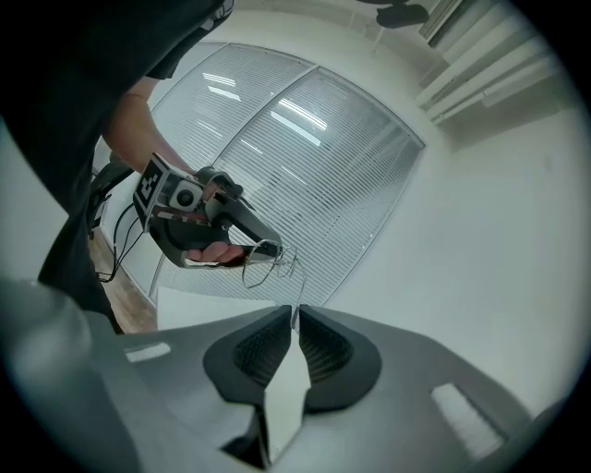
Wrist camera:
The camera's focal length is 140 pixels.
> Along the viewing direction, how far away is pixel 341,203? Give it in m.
It's 0.793 m away.
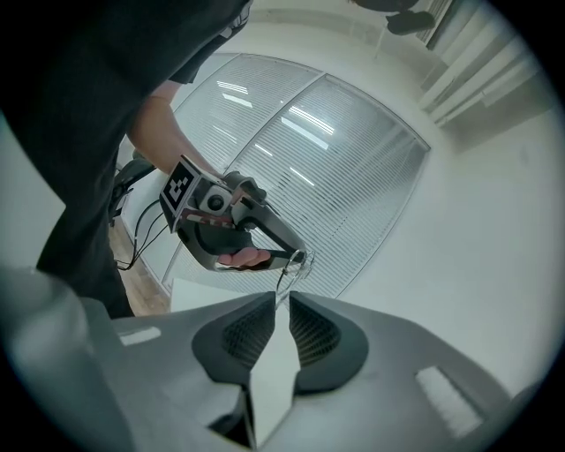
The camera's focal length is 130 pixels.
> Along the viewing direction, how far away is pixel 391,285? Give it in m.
It's 0.523 m away.
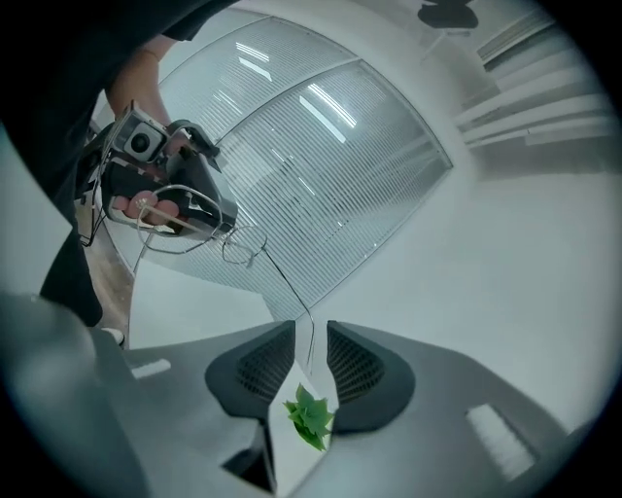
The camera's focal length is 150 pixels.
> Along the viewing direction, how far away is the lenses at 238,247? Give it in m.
It's 0.745 m away.
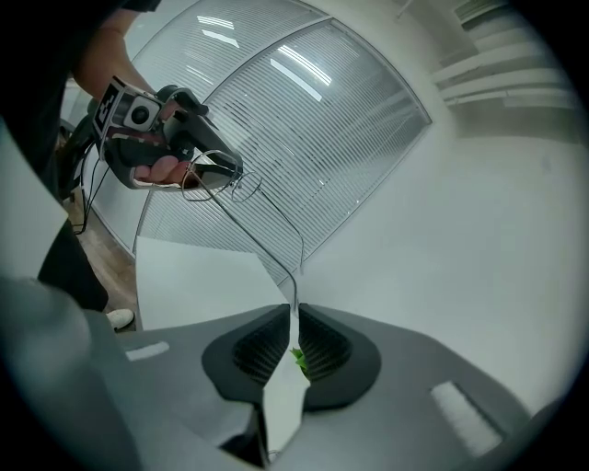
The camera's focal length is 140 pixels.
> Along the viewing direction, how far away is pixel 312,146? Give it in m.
It's 0.680 m away.
